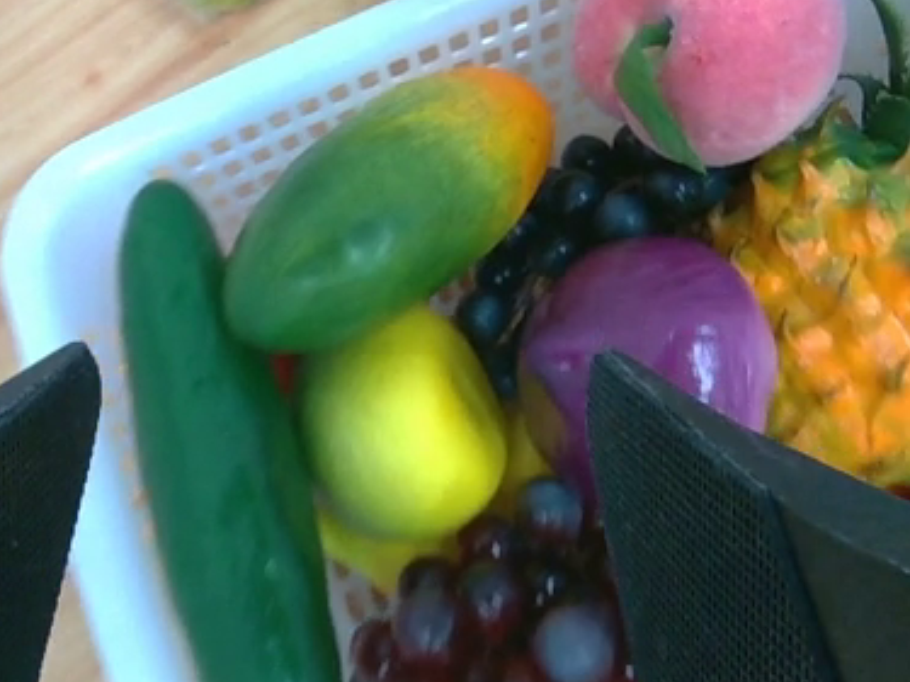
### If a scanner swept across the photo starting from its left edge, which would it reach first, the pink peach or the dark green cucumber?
The dark green cucumber.

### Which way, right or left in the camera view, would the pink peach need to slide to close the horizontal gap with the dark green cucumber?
Left.

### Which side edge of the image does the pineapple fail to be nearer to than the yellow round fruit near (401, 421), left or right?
Left.

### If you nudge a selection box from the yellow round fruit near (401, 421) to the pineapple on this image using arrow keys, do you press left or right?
Right.

